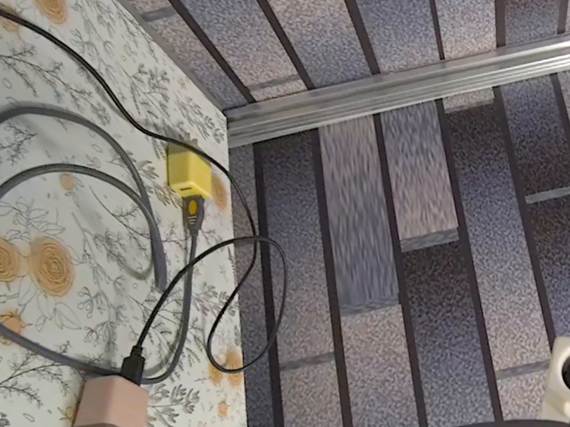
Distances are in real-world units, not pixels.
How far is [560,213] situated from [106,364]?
0.523 m

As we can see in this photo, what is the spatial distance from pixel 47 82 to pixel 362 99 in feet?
1.364

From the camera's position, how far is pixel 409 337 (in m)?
0.683

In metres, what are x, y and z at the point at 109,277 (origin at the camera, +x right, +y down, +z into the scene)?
(-0.125, 0.049, 0.499)

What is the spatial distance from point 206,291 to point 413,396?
26.4 cm

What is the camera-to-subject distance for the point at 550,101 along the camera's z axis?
717mm

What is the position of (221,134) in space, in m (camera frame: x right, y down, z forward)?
(-0.066, -0.089, 0.762)

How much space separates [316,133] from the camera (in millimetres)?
832

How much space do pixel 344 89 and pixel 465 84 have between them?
169 millimetres

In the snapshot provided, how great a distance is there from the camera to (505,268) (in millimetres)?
665

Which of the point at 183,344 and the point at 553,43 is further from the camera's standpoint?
the point at 553,43

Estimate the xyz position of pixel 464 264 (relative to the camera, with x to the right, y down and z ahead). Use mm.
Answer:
(229, 61, 687)

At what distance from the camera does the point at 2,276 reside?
16.02 inches

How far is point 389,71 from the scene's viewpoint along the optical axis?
78.5cm

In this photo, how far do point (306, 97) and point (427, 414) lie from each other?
1.431 feet

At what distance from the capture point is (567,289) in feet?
2.050

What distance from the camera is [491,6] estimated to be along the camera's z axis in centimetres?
67.5

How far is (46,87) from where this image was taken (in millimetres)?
487

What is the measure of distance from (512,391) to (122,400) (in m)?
0.420
